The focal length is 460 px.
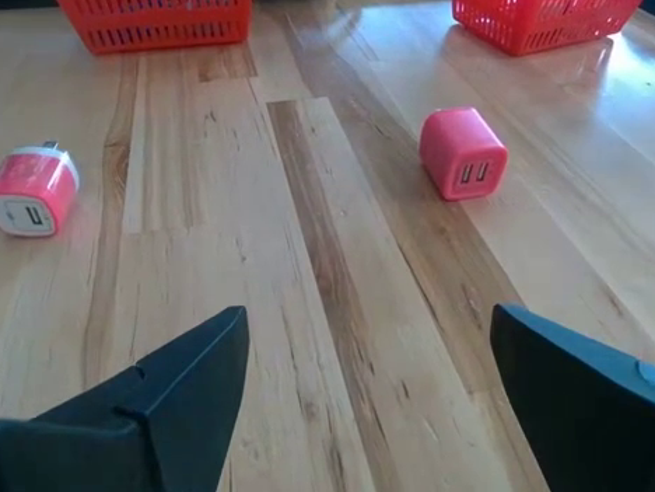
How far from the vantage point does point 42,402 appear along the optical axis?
0.17 m

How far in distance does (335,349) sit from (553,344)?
0.11 m

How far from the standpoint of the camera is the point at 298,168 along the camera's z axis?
0.868ft

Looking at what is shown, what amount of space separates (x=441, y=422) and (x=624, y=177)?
0.650ft

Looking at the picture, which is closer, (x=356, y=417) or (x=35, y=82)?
(x=356, y=417)

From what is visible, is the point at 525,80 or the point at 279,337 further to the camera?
the point at 525,80

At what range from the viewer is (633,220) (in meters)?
0.24

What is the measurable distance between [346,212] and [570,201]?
0.413 feet

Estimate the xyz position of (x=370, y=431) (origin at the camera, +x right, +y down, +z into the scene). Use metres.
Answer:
(0.015, 0.066, 0.161)

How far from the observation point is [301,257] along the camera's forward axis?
0.22 meters

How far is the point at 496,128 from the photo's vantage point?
0.30 metres

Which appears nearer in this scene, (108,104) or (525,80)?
(108,104)

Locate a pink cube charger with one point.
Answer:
(465,152)

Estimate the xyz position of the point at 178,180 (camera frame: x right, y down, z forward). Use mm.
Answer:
(-84, -37, 257)

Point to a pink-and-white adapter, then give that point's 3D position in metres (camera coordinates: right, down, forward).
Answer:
(28, 192), at (-0.134, -0.024, 0.205)

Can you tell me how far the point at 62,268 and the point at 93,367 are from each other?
6.0cm

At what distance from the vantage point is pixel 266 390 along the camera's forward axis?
0.17 m

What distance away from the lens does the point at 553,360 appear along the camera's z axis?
8.1cm

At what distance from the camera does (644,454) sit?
0.06 m
